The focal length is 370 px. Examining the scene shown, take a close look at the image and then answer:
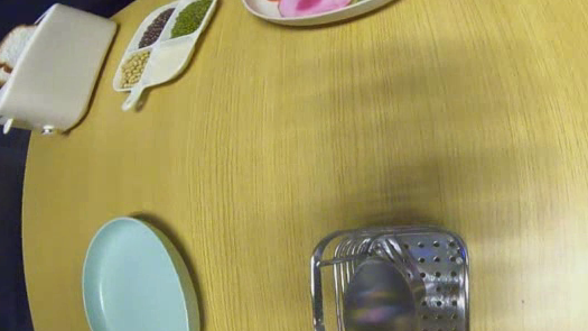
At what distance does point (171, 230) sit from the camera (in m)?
0.37

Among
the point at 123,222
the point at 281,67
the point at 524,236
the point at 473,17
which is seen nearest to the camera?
the point at 524,236

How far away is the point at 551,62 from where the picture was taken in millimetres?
228

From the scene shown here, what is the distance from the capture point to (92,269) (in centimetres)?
40.5

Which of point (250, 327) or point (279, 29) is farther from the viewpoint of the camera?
point (279, 29)

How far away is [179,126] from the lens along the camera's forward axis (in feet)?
1.33

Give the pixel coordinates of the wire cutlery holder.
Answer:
(444, 276)

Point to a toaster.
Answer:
(52, 67)

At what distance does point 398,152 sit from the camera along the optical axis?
0.887ft

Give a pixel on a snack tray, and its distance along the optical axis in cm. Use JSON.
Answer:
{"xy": [165, 40], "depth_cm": 45.2}

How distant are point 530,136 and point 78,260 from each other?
0.56 m

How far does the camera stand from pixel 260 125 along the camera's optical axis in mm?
344

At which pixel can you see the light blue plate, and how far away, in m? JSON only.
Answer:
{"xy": [139, 303], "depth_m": 0.369}

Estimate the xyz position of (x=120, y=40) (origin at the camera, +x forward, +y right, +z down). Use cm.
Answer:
(57.6, -32.2, -27.8)

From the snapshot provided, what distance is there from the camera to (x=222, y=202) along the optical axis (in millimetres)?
344

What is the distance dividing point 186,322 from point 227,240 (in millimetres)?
96

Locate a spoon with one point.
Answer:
[379,305]

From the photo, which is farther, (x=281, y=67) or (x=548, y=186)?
(x=281, y=67)

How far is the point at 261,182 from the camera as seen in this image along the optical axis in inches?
12.88

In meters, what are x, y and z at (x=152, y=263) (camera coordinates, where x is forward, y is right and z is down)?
(0.366, -0.157, 0.108)

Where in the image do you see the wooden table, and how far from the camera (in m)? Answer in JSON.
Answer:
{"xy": [577, 180], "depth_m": 0.199}

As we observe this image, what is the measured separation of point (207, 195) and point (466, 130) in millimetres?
242

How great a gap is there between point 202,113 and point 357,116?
0.583 feet
